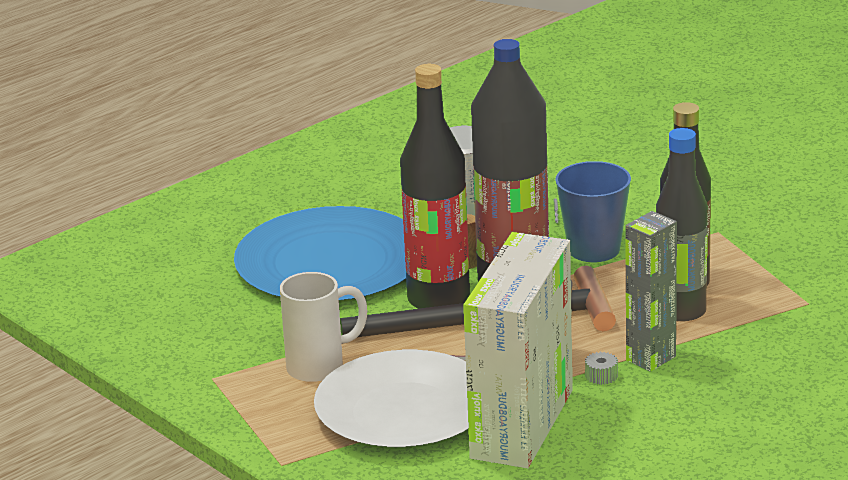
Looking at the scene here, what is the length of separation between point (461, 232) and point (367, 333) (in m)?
0.163

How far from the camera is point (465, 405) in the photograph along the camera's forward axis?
9.312 feet

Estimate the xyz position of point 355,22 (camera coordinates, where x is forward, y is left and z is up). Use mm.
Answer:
(5617, 151, 479)

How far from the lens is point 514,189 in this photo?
2991 millimetres

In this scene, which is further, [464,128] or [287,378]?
[464,128]

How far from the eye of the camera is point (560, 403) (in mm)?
2830

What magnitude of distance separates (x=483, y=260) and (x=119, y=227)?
50.1 cm

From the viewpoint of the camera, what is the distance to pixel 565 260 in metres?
2.771

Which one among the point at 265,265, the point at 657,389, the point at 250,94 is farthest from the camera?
the point at 250,94

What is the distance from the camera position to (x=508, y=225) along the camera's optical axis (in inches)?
118.71

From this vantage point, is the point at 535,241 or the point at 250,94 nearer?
the point at 535,241

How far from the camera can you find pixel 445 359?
2906mm

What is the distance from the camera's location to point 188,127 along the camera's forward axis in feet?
17.060

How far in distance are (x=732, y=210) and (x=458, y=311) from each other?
0.437 m

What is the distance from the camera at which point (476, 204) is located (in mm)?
3035

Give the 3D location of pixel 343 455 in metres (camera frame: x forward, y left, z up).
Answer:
(2.781, 0.088, -0.235)

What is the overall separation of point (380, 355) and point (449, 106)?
685mm

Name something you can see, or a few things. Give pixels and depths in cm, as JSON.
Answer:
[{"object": "bottle", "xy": [691, 224], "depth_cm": 293.1}]
